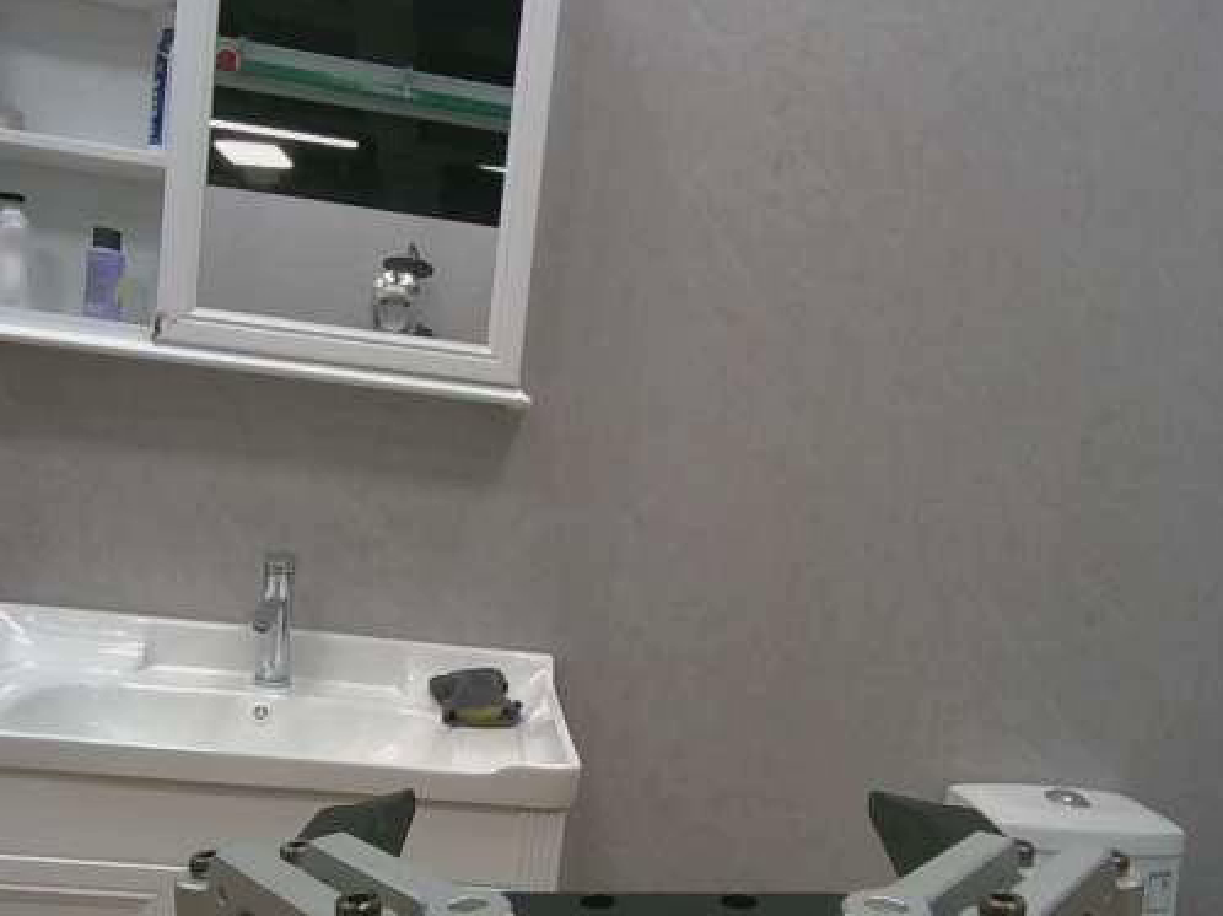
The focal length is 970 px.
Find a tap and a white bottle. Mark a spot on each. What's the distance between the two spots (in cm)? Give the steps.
Tap: pixel (273, 617), depth ≈ 124.8 cm
White bottle: pixel (11, 227), depth ≈ 116.8 cm
Difference in the image plane ≈ 56.7 cm
Depth difference = 124.8 − 116.8 = 8.0 cm
Distance = √(difference in the image plane² + depth difference²) = √(56.7² + 8.0²) = 57.3 cm
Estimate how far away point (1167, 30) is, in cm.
135.9
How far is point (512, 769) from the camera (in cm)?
95.3
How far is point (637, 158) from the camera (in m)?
1.31
